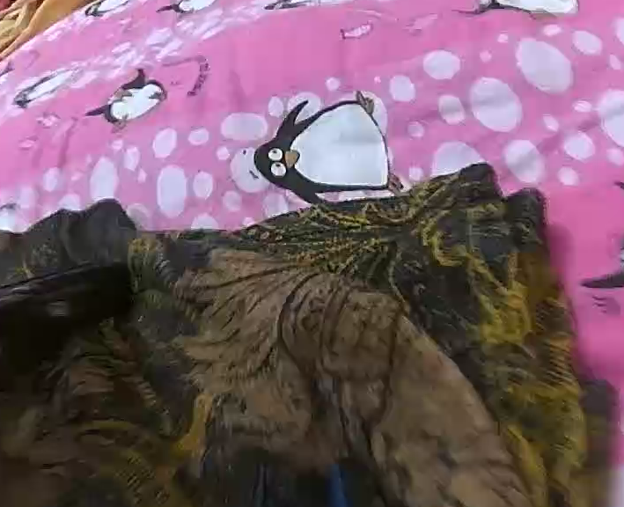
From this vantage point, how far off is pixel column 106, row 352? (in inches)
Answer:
That's 6.1 inches.
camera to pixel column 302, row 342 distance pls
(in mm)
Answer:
Its depth is about 133 millimeters.
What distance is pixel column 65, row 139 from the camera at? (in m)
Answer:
0.258 meters, roughly.
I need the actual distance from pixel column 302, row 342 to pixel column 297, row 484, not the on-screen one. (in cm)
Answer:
Somewhere around 3.6 centimeters.
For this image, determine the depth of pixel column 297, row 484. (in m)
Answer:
Close to 0.111 meters.
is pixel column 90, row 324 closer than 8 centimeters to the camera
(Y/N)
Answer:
N
